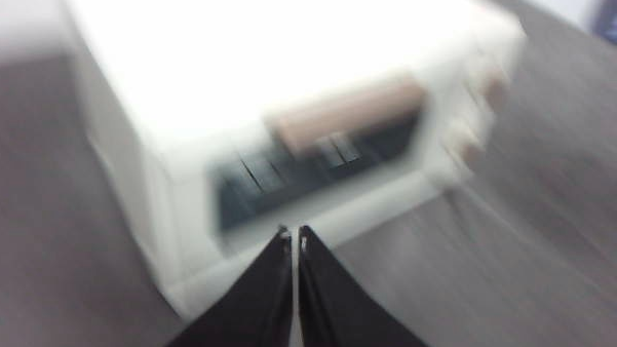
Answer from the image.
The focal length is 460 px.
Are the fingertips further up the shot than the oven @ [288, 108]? no
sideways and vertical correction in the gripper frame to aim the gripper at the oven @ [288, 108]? 5 millimetres to the left / 27 millimetres down
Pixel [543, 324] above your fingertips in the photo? no
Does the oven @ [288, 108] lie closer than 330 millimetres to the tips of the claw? yes
